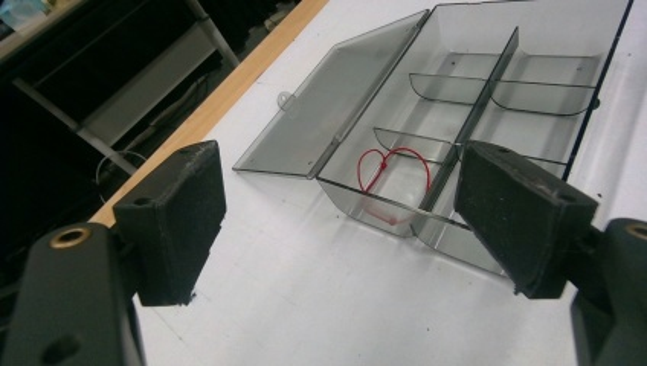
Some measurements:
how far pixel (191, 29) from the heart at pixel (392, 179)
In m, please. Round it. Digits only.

1.71

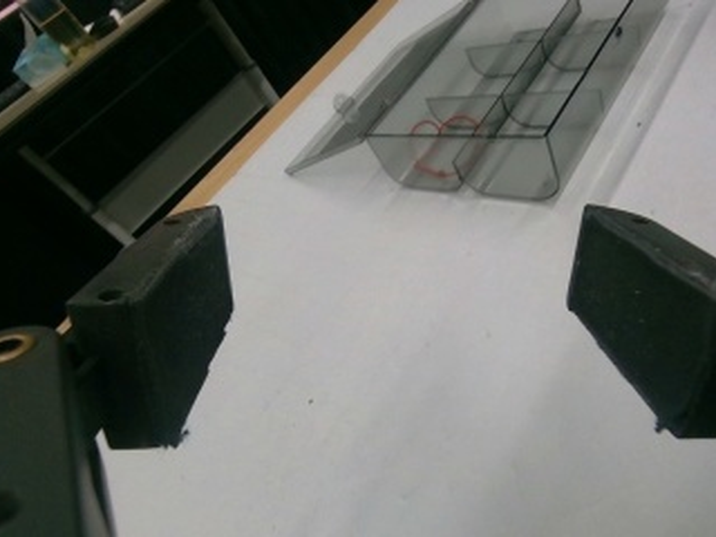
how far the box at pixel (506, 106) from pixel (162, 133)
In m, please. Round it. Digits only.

1.67

